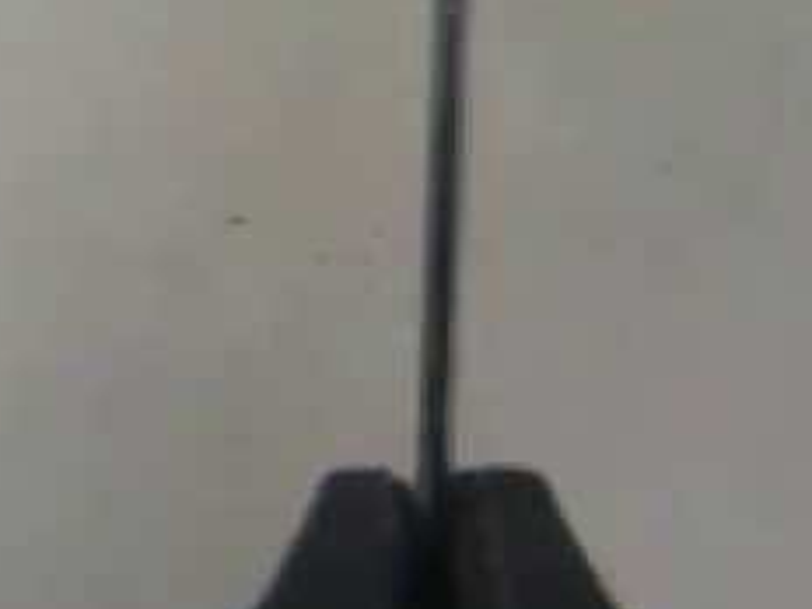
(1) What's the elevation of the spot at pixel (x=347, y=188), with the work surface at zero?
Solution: 0.0 centimeters
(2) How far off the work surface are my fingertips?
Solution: 11.9 centimeters
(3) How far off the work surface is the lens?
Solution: 24.3 centimeters
